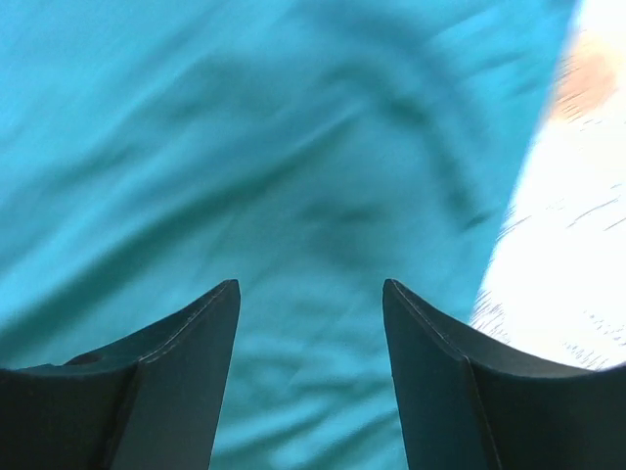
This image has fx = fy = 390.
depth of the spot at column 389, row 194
Roughly 17.8cm.
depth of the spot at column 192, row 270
Roughly 19.2cm.
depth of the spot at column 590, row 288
Roughly 19.7cm.
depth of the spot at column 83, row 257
Roughly 18.9cm.
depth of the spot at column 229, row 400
Roughly 22.3cm.
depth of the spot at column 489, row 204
Roughly 18.0cm.
